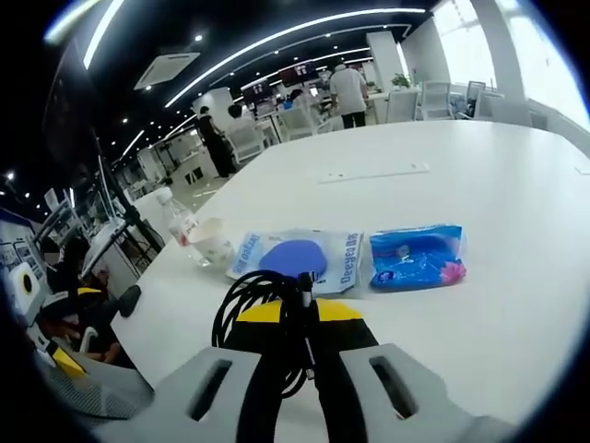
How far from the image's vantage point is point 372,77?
409.8 cm

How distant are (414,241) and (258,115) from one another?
3.804 m

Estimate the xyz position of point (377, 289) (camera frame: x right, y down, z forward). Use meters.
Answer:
(0.099, 0.089, 0.219)

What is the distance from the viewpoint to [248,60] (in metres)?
3.884

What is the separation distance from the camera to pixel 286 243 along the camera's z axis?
1.079 ft

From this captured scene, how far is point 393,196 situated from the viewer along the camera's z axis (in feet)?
1.181

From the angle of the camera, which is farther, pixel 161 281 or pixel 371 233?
pixel 161 281

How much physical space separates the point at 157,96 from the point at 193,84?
96.8 centimetres

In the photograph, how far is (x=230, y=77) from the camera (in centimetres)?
445.0

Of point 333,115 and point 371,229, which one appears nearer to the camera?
point 371,229

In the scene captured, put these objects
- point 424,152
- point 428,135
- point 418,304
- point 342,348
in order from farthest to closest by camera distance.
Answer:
point 428,135
point 424,152
point 418,304
point 342,348

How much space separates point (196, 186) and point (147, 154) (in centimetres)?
234.6

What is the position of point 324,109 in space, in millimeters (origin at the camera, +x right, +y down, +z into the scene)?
(369, -1574, 2500)

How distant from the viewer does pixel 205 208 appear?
2.138 feet

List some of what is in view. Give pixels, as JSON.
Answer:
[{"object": "clear pouch", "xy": [332, 258]}, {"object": "coiled black cable", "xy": [291, 309]}]

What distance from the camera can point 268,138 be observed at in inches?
131.08

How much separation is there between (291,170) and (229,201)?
0.236 meters

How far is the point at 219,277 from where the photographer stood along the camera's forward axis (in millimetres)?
329
